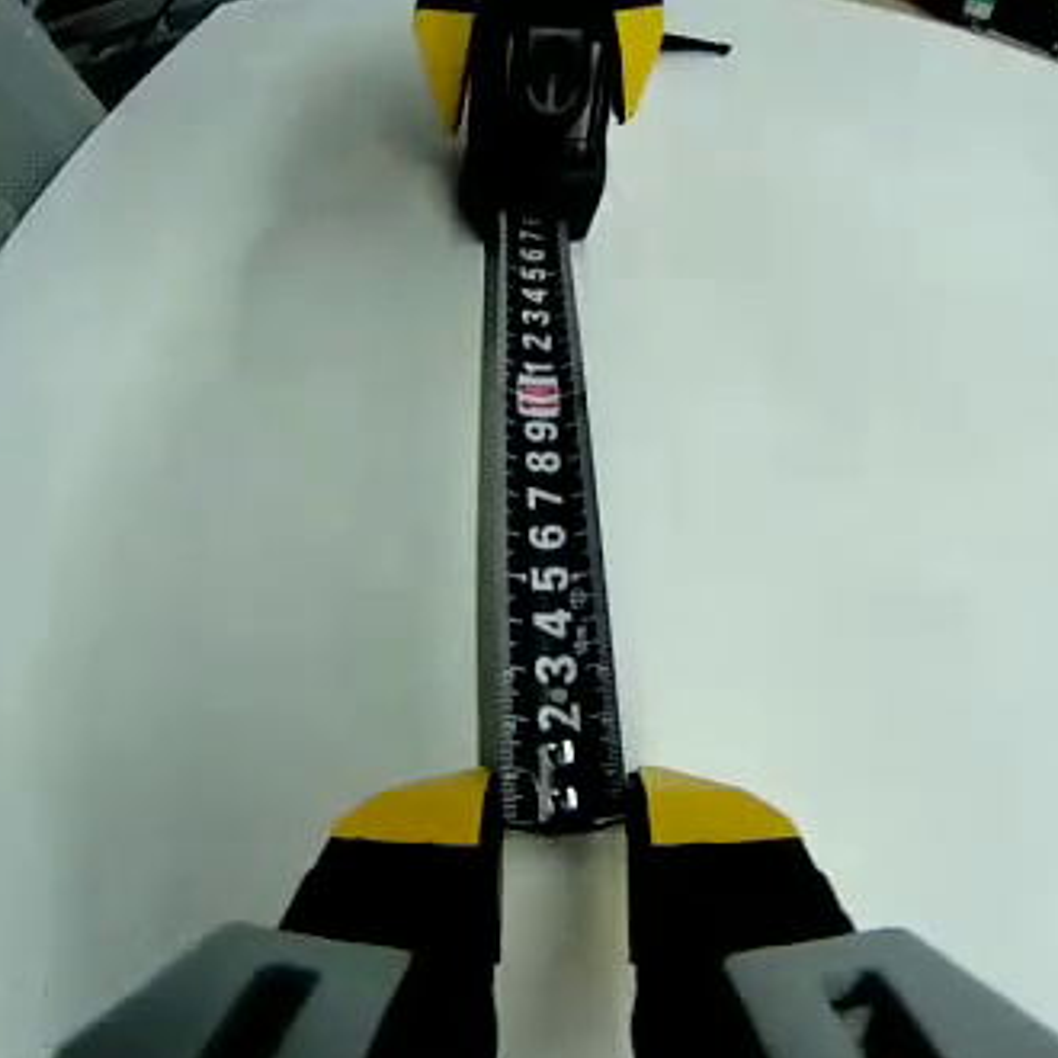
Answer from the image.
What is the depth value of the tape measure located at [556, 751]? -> 5 inches or so.
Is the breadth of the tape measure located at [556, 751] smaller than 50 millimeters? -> Yes.
